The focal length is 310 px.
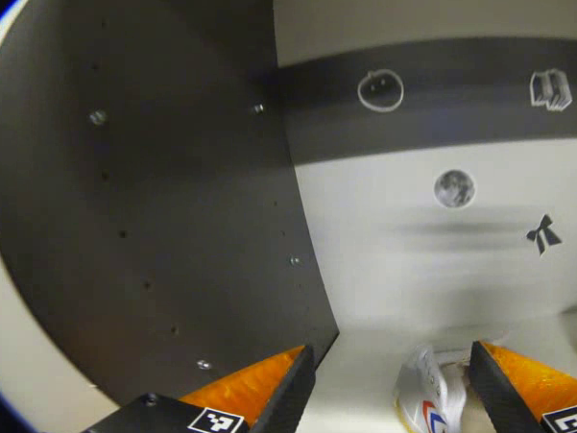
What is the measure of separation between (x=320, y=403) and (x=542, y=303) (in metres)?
0.27

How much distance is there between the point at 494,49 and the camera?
0.598 feet

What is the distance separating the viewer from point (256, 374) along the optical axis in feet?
0.39

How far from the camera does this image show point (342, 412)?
219 millimetres

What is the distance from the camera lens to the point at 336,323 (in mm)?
366

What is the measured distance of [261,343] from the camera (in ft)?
0.76

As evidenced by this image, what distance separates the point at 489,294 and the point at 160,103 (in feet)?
1.16

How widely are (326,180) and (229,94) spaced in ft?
0.42

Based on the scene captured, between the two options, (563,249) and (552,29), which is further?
(563,249)

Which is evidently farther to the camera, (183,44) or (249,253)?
(249,253)

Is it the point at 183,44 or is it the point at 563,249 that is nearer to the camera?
the point at 183,44

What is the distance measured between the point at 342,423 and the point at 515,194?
0.927 feet

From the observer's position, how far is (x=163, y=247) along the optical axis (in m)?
0.16

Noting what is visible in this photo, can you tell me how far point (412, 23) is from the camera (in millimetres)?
204

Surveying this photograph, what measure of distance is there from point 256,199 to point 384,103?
0.14 metres

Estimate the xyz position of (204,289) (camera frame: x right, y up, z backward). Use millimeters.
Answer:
(-56, -51, -189)

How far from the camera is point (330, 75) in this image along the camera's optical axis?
251 millimetres

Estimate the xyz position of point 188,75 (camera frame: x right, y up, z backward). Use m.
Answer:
(-0.076, 0.103, -0.181)

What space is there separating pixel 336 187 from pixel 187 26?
0.21 meters

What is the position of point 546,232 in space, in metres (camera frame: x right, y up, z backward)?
(0.244, -0.018, -0.217)

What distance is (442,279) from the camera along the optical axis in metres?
0.28
